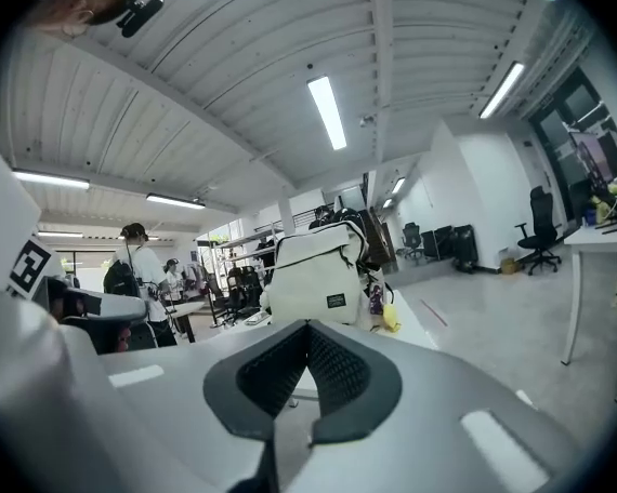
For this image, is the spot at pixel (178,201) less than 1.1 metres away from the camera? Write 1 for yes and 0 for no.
0
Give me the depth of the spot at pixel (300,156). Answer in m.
Roughly 2.729 metres.
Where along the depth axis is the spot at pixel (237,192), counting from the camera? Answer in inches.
Estimated at 135.0 inches.
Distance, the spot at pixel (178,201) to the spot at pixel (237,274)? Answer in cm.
Around 175.4 centimetres.
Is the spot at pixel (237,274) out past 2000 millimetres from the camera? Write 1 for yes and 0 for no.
1
